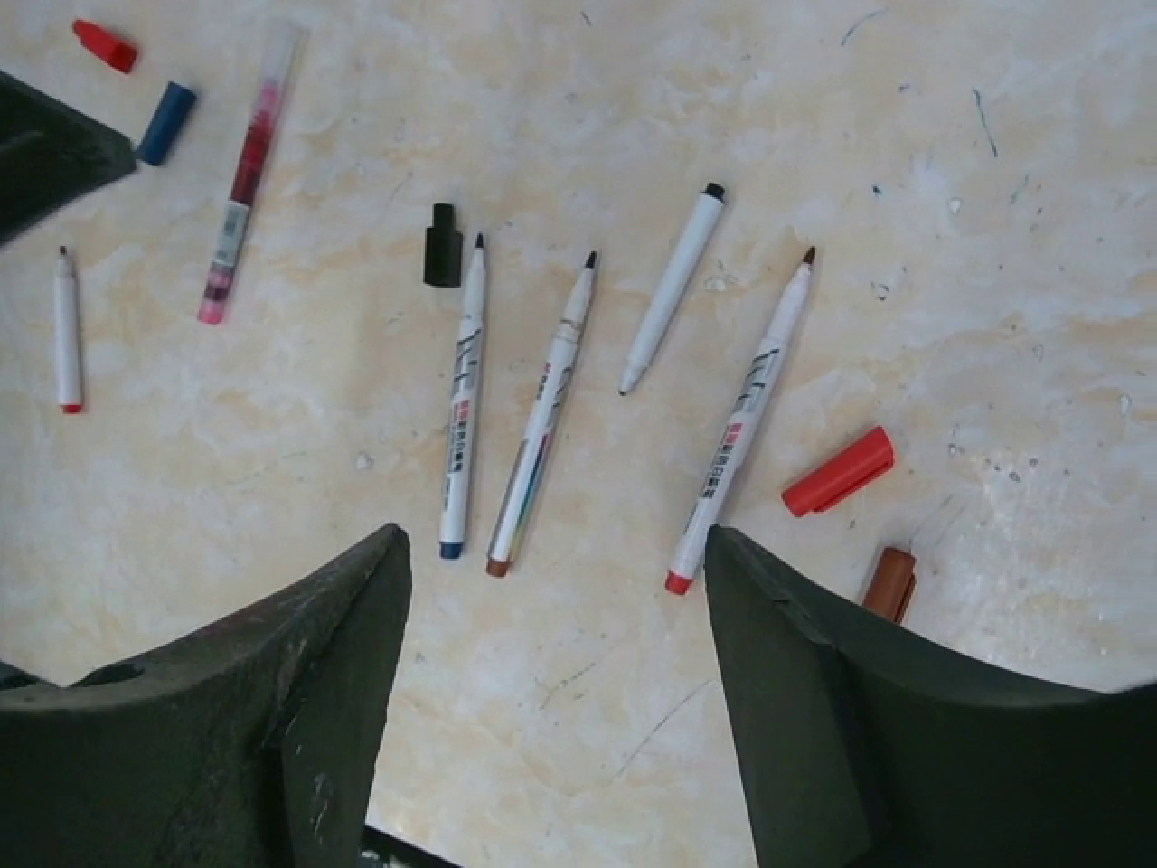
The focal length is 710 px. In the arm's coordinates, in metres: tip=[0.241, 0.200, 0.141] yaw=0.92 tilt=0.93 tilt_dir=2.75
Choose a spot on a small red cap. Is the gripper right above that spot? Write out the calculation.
Small red cap: pixel (870, 456)
Where the gripper would land: (675, 496)
Error right in the image ~ 0.069 m
Error up in the image ~ 0.016 m
Image right, in the arm's axes = (cos(yaw), sin(yaw)) = (cos(0.92), sin(0.92)) = (0.606, 0.796)
Image up, in the arm's axes = (-sin(yaw), cos(yaw)) = (-0.796, 0.606)
Move = error right * image right + error up * image up = 0.069 * (0.606, 0.796) + 0.016 * (-0.796, 0.606) = (0.029, 0.065) m
New position = tip + move = (0.241, 0.200) + (0.029, 0.065) = (0.270, 0.265) m
Distance to move = sqrt(0.029**2 + 0.065**2) = 0.071 m
Lined up (within 0.02 m)? 0.071 >= 0.02, so no
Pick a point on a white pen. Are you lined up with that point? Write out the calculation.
White pen: pixel (709, 207)
Where the gripper would land: (675, 496)
Error right in the image ~ 0.014 m
Error up in the image ~ 0.107 m
Image right, in the arm's axes = (cos(yaw), sin(yaw)) = (cos(0.92), sin(0.92)) = (0.606, 0.796)
Image up, in the arm's axes = (-sin(yaw), cos(yaw)) = (-0.796, 0.606)
Move = error right * image right + error up * image up = 0.014 * (0.606, 0.796) + 0.107 * (-0.796, 0.606) = (-0.077, 0.076) m
New position = tip + move = (0.241, 0.200) + (-0.077, 0.076) = (0.164, 0.276) m
Distance to move = sqrt((-0.077)**2 + 0.076**2) = 0.108 m
Lined up (within 0.02 m)? 0.108 >= 0.02, so no
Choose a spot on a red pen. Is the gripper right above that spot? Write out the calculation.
Red pen: pixel (282, 40)
Where the gripper would land: (675, 496)
Error right in the image ~ -0.181 m
Error up in the image ~ 0.206 m
Image right, in the arm's axes = (cos(yaw), sin(yaw)) = (cos(0.92), sin(0.92)) = (0.606, 0.796)
Image up, in the arm's axes = (-sin(yaw), cos(yaw)) = (-0.796, 0.606)
Move = error right * image right + error up * image up = -0.181 * (0.606, 0.796) + 0.206 * (-0.796, 0.606) = (-0.274, -0.019) m
New position = tip + move = (0.241, 0.200) + (-0.274, -0.019) = (-0.033, 0.181) m
Distance to move = sqrt((-0.274)**2 + (-0.019)**2) = 0.275 m
Lined up (within 0.02 m)? 0.275 >= 0.02, so no
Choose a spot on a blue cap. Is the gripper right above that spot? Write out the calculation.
Blue cap: pixel (174, 107)
Where the gripper would land: (675, 496)
Error right in the image ~ -0.239 m
Error up in the image ~ 0.180 m
Image right, in the arm's axes = (cos(yaw), sin(yaw)) = (cos(0.92), sin(0.92)) = (0.606, 0.796)
Image up, in the arm's axes = (-sin(yaw), cos(yaw)) = (-0.796, 0.606)
Move = error right * image right + error up * image up = -0.239 * (0.606, 0.796) + 0.180 * (-0.796, 0.606) = (-0.288, -0.081) m
New position = tip + move = (0.241, 0.200) + (-0.288, -0.081) = (-0.047, 0.119) m
Distance to move = sqrt((-0.288)**2 + (-0.081)**2) = 0.299 m
Lined up (within 0.02 m)? 0.299 >= 0.02, so no
